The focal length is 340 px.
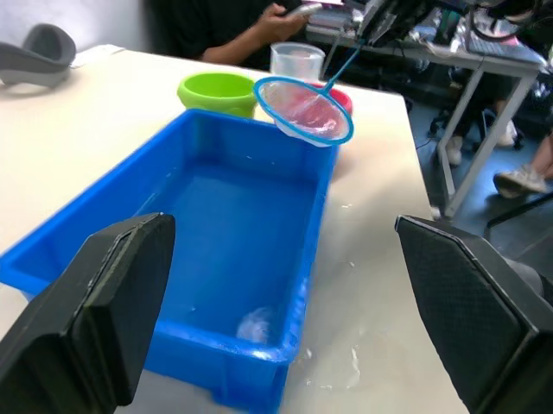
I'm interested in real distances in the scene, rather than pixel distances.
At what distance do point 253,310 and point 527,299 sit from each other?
23.9 centimetres

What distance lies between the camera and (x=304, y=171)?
1.405 ft

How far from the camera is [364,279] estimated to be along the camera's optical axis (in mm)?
328

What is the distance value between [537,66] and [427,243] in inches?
54.25

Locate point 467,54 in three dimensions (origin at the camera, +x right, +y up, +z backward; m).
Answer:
(0.640, 0.498, -1.104)

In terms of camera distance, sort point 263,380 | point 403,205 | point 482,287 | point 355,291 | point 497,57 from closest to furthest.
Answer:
point 482,287 → point 263,380 → point 355,291 → point 403,205 → point 497,57

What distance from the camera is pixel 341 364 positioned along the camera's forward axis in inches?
10.44

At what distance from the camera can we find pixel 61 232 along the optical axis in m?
0.258

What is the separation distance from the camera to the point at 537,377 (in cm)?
5.7

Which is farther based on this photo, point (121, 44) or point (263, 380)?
point (121, 44)

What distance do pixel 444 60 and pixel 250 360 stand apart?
123.8 centimetres

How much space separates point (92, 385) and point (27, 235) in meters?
0.230

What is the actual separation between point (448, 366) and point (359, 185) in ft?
1.327

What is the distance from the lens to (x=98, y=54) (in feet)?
2.645

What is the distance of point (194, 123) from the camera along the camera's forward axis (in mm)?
429

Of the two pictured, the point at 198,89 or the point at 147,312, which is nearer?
the point at 147,312

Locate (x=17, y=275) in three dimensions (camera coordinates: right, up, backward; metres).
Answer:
(-0.165, -0.045, -0.218)

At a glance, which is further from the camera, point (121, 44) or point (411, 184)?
point (121, 44)

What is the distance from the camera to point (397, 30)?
33.3cm

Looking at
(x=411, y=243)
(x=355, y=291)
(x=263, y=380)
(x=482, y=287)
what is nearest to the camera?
(x=482, y=287)

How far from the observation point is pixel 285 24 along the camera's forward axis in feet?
3.100

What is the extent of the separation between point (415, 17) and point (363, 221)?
0.216 meters

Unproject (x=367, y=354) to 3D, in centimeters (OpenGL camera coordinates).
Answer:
(7.6, -12.1, -27.3)
